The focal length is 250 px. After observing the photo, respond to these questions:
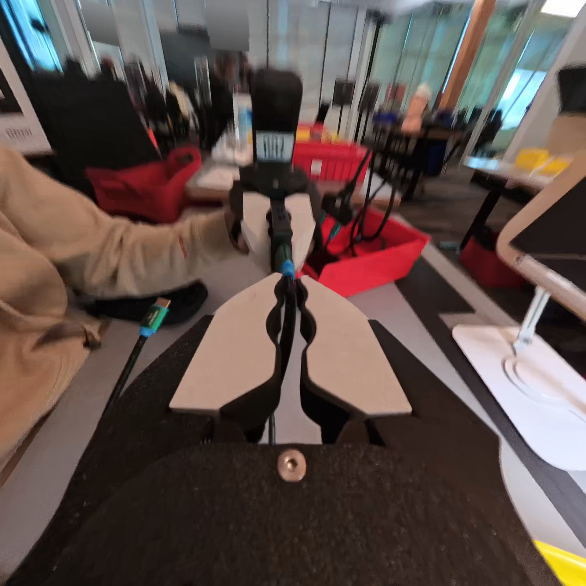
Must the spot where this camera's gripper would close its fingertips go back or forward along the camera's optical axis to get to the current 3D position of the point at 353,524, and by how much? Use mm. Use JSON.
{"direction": "back", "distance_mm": 102}

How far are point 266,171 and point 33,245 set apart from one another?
338 mm

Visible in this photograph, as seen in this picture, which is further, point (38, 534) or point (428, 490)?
point (38, 534)

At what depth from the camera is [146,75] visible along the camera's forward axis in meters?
3.38

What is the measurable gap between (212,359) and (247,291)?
4.0cm

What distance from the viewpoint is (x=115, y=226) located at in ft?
1.29

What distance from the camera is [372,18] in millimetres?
3360

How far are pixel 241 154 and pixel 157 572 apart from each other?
1.25 metres

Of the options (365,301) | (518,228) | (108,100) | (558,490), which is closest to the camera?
(558,490)

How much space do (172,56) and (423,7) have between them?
4799 millimetres

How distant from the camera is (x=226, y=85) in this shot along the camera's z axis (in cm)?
263.8

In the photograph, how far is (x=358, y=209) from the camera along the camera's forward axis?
2.869ft

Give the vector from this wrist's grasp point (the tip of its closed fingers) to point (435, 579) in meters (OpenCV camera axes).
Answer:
(0.022, 0.051, -0.107)

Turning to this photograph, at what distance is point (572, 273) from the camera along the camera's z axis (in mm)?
301

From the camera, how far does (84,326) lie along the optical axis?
389 mm

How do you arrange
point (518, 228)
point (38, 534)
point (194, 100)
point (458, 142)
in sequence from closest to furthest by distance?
point (38, 534) < point (518, 228) < point (194, 100) < point (458, 142)

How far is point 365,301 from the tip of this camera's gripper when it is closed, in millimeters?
395

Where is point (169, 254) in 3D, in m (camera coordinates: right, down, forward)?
(-0.193, -0.060, 0.384)

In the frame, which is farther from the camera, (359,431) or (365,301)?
(365,301)

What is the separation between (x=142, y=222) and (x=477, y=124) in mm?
6188

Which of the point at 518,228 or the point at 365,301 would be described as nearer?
the point at 518,228

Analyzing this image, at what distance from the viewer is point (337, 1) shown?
15.501 ft

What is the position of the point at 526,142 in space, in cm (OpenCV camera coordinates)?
(368.4, -236.3, 387.2)

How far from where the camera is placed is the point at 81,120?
2.973ft

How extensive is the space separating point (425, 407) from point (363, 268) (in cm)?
41.9

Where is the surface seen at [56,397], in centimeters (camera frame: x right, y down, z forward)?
(-29.4, 13.0, 30.6)

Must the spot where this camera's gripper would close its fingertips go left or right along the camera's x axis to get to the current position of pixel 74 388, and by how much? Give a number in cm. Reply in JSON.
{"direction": "left", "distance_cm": 28.7}
